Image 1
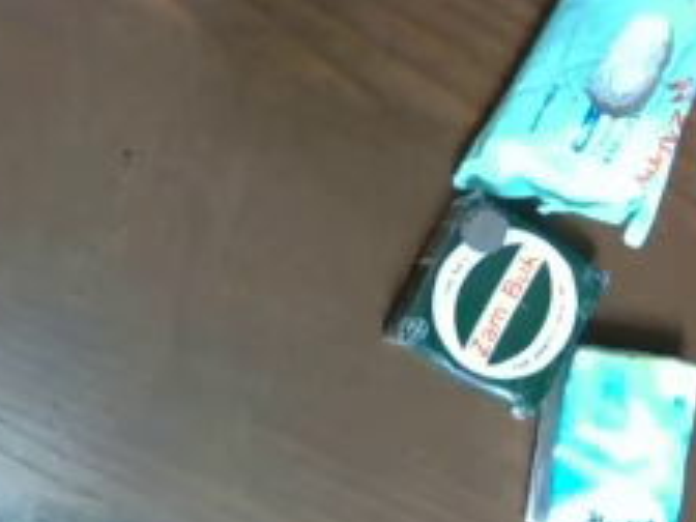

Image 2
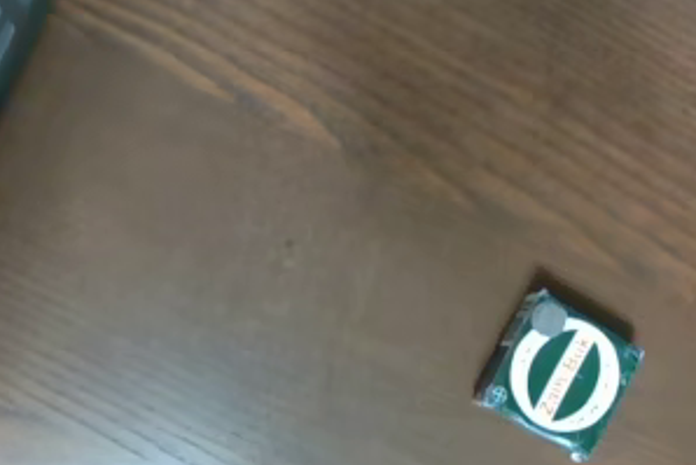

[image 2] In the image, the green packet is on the right.
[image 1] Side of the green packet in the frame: right.
